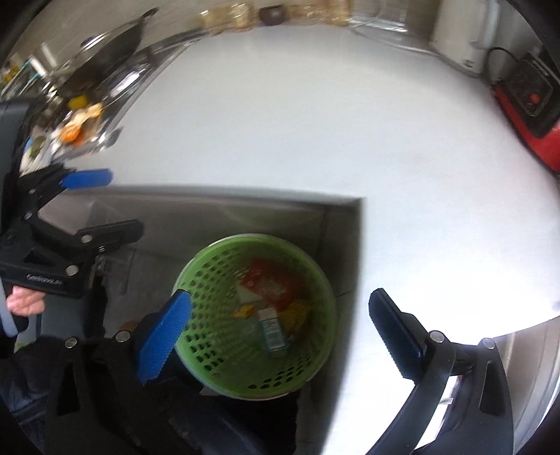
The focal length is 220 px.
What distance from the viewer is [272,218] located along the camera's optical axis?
287 millimetres

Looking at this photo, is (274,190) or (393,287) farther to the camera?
(274,190)

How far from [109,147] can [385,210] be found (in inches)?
16.55

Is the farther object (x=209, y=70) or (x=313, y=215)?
(x=209, y=70)

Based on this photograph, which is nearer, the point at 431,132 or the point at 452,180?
the point at 452,180

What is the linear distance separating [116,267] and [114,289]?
0.156 meters

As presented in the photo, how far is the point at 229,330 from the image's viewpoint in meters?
0.478

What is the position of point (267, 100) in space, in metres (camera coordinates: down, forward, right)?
(-0.164, 0.237, -0.015)

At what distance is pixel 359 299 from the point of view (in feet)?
0.480

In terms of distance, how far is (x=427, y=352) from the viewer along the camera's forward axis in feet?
0.188

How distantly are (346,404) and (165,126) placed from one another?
378mm

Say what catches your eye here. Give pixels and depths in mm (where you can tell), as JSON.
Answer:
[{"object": "wrapper", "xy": [269, 283], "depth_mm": 448}, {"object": "pan", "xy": [105, 53]}]

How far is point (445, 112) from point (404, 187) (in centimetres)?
17.9

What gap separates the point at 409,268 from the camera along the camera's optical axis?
5.81 inches

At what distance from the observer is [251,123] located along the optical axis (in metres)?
0.224

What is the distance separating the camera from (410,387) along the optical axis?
0.113 metres

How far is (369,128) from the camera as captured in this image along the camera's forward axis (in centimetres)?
20.1

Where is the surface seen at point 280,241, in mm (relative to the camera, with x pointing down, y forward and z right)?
(17, 331, 2)
